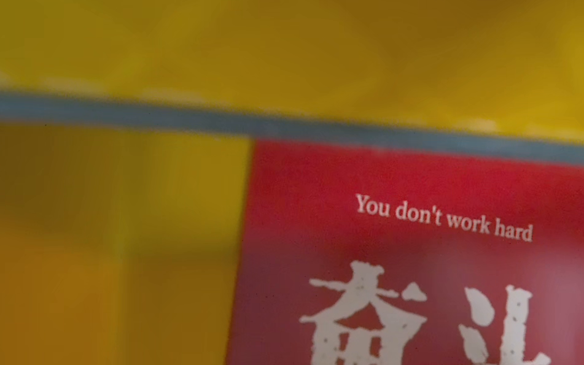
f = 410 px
Question: distance camera the surface at (360, 257)
Answer in cm.
Answer: 9.5 centimetres.

Question: I'd like the distance from the camera to the surface at (377, 329). Answer in cm.
Answer: 9.1 centimetres.

Question: The surface at (309, 346) is how far from the camera? Answer in cm.
Answer: 9.2 centimetres.

